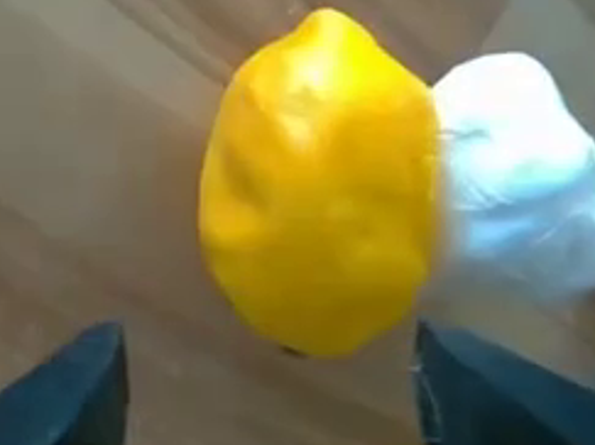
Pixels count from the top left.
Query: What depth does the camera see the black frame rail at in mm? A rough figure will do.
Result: not found
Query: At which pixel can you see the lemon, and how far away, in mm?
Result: (317,187), 160 millimeters
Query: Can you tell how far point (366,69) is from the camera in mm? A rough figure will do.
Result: 167
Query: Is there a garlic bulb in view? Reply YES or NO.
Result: YES
